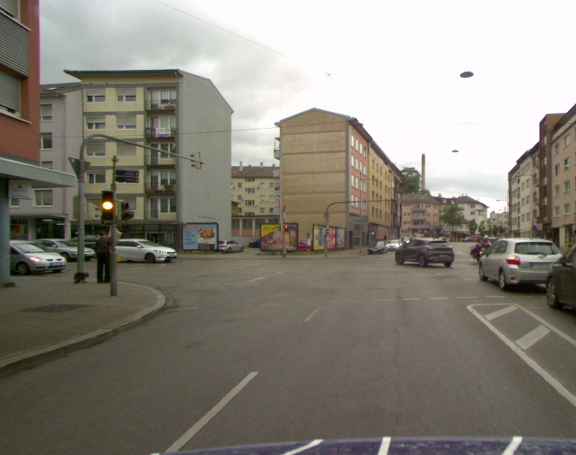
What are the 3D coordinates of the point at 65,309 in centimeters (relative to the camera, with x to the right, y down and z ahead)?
(-495, 196, 1067)

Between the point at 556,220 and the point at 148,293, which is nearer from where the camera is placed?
the point at 148,293

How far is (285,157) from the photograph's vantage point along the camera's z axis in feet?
189

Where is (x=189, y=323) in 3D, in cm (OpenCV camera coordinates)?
(-199, 211, 920)

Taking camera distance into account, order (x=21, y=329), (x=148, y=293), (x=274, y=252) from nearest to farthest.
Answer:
(x=21, y=329) < (x=148, y=293) < (x=274, y=252)

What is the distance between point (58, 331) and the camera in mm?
8455

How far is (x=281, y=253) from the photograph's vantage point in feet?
130

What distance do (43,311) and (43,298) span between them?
252cm

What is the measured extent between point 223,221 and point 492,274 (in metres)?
42.5

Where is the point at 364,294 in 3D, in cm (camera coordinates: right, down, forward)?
(237, 202, 1144)

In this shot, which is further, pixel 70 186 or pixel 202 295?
pixel 70 186

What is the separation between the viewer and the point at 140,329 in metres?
8.98

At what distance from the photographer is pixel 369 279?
14.8 meters

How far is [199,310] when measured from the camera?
10899 mm

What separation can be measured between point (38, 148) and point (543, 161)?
190 feet

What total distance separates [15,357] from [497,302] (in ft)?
29.3

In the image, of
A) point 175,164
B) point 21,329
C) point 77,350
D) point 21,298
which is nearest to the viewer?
point 77,350

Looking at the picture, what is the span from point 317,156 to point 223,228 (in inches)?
635

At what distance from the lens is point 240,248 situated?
4554 centimetres

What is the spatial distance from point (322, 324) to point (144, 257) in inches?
825

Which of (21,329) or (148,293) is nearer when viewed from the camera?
(21,329)

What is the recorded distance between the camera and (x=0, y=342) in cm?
766

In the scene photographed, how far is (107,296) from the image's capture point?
13128 mm
